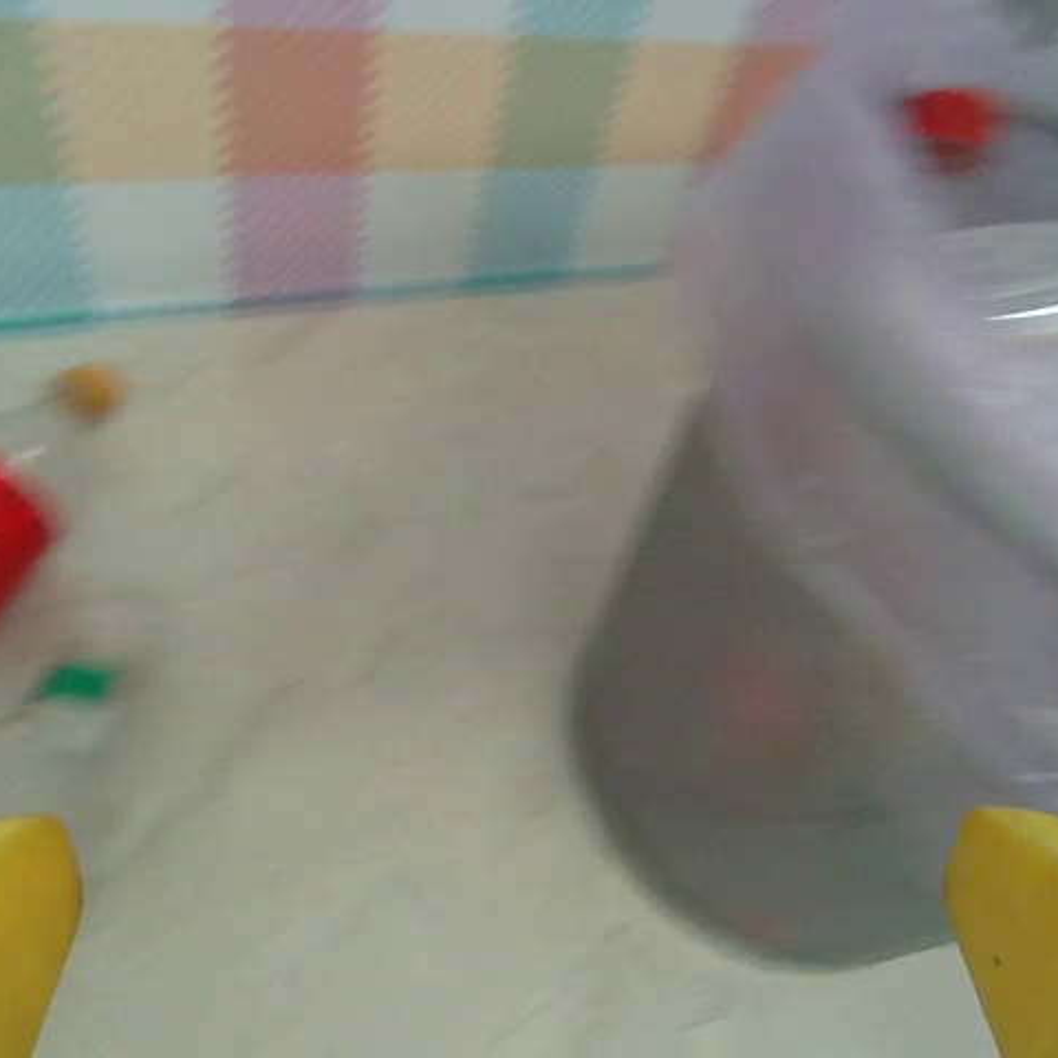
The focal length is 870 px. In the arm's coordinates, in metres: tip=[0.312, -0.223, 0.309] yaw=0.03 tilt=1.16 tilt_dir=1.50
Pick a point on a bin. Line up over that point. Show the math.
Bin: at (847, 728)
Where the gripper would land: below the image
Error right in the image ~ 0.118 m
Error up in the image ~ 0.076 m
Image right, in the arm's axes = (cos(yaw), sin(yaw)) = (cos(0.03), sin(0.03)) = (1.000, 0.030)
Image up, in the arm's axes = (-sin(yaw), cos(yaw)) = (-0.030, 1.000)
Move = error right * image right + error up * image up = 0.118 * (1.000, 0.030) + 0.076 * (-0.030, 1.000) = (0.116, 0.080) m
Target = tip + move = (0.312, -0.223) + (0.116, 0.080) = (0.428, -0.143) m
Distance to move = sqrt(0.116**2 + 0.080**2) = 0.141 m
Lined up before moving (within 0.02 m)? 0.141 >= 0.02, so no
